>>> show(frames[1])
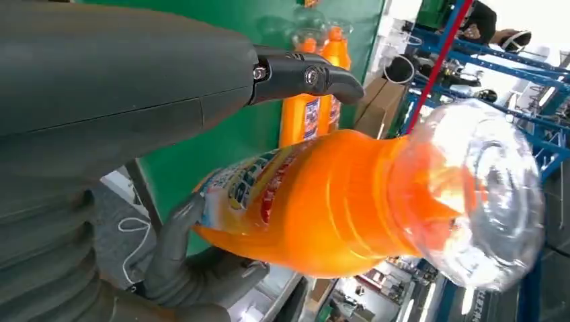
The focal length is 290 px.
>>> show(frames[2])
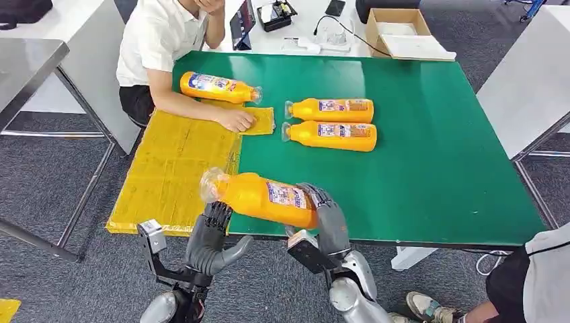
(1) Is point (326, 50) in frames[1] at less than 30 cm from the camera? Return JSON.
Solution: {"value": false}
